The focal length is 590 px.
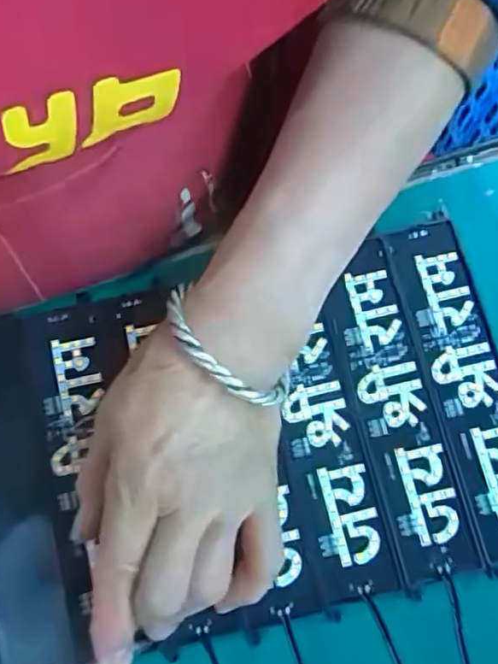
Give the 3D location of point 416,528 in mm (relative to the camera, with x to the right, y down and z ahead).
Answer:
(80, 95, 282)

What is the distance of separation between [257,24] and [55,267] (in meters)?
0.135

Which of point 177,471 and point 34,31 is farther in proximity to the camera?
point 177,471

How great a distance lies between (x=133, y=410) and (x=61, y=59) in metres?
0.129

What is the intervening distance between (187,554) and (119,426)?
0.059 meters

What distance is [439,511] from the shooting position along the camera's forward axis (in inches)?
11.19

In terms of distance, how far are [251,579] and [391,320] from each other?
14.6cm

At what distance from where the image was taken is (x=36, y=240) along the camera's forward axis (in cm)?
25.9

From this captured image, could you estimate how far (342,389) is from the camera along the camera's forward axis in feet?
0.982

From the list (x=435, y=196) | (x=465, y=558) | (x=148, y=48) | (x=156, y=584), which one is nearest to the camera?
(x=148, y=48)

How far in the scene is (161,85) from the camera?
0.212 m

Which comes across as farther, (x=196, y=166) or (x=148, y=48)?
(x=196, y=166)

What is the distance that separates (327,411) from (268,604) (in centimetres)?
9.6

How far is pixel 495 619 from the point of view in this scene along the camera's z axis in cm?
27.6

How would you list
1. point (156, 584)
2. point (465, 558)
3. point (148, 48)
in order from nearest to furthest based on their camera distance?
point (148, 48)
point (156, 584)
point (465, 558)

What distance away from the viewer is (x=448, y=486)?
0.286 metres

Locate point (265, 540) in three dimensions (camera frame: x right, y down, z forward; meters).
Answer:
(0.007, 0.092, 0.254)

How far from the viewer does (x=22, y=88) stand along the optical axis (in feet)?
0.592

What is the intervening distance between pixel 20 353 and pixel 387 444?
202 millimetres

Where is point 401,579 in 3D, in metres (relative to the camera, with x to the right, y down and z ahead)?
(0.072, 0.117, 0.275)

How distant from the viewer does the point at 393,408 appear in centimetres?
29.6

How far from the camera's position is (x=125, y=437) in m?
0.237
